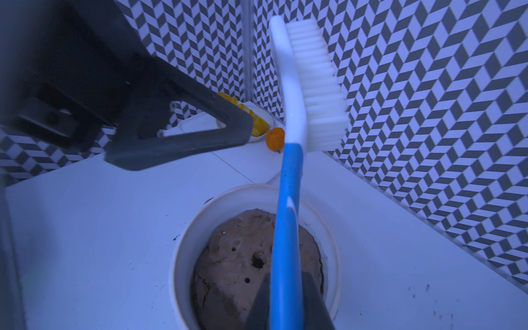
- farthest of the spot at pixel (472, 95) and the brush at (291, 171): The spot at pixel (472, 95)
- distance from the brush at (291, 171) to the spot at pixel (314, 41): 0.091 m
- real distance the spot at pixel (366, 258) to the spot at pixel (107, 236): 0.549 m
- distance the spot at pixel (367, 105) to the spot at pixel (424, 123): 0.128 m
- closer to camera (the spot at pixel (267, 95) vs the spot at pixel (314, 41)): The spot at pixel (314, 41)
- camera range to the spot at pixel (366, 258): 0.413 m
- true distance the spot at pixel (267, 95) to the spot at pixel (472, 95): 0.566 m
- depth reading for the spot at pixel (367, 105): 0.481 m
